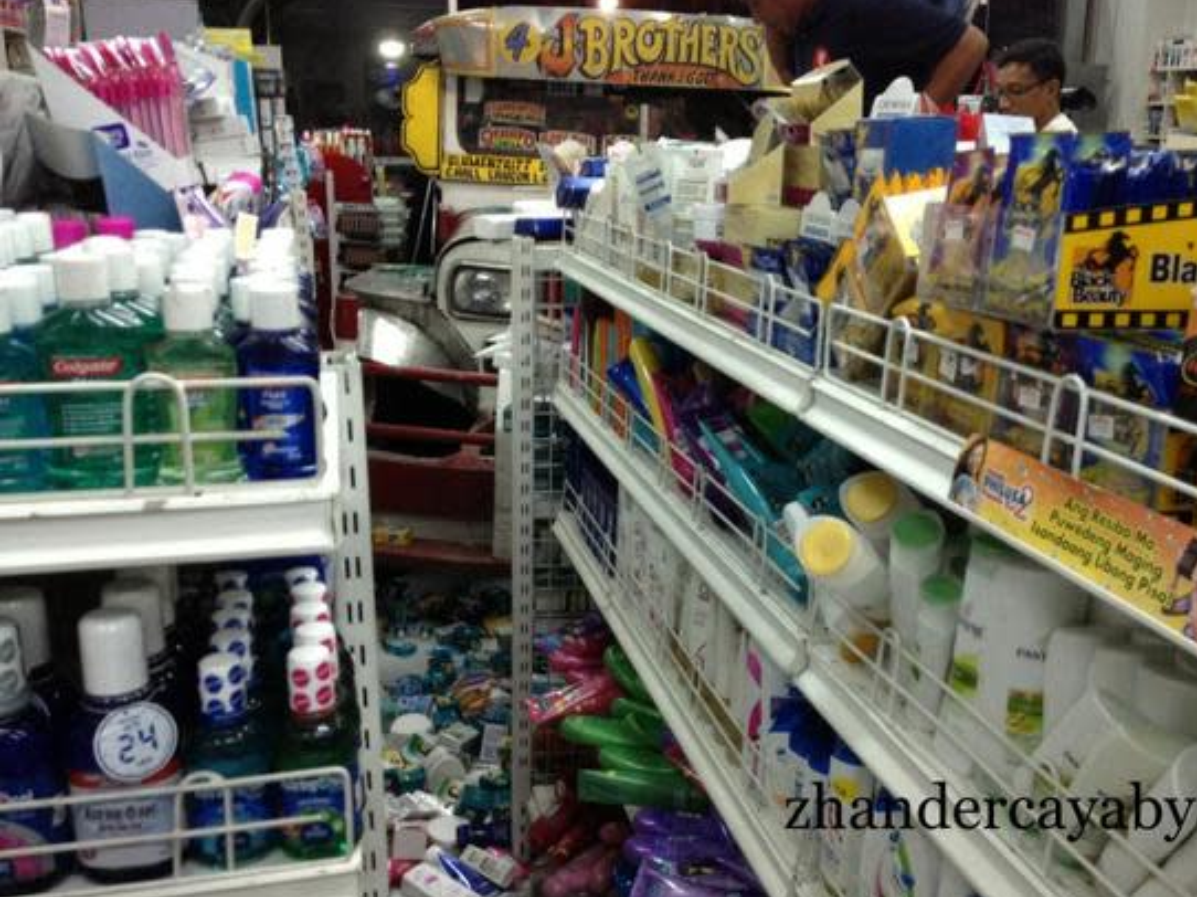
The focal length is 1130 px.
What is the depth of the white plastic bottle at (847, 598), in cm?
119.8
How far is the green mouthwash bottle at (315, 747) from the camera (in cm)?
107.3
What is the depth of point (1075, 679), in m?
0.92
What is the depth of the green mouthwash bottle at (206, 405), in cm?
97.7
